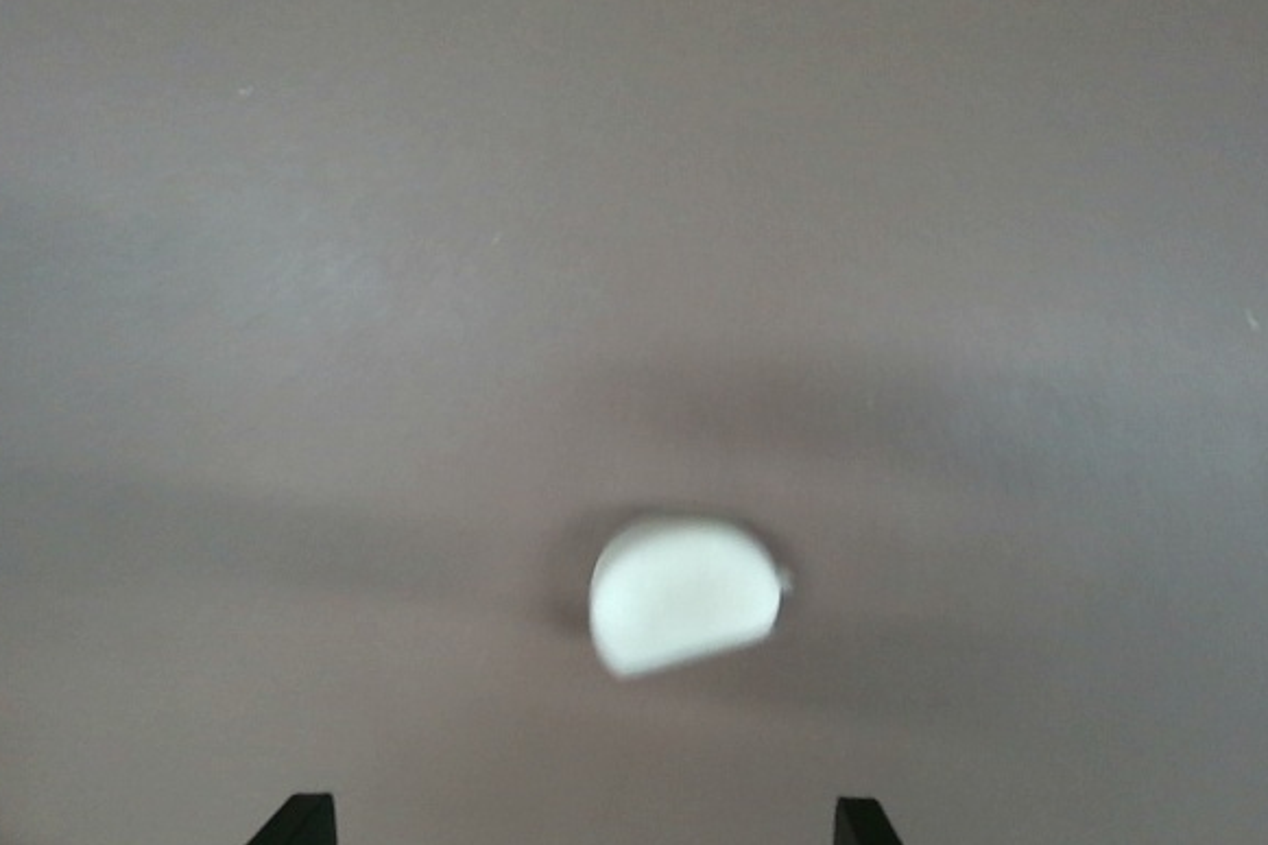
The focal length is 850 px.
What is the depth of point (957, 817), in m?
0.325
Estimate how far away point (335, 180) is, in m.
0.271
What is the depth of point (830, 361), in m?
0.287
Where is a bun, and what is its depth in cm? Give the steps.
Pixel: (682, 592)
Endpoints: (588, 612), (774, 558)
Size in the image = √((774 − 588)² + (612 − 558)²) = 194 px
True size ≈ 6.2 cm
Distance from the camera = focal length × true size / size in the image = 850 × 6.2 / 194 = 27.2 cm
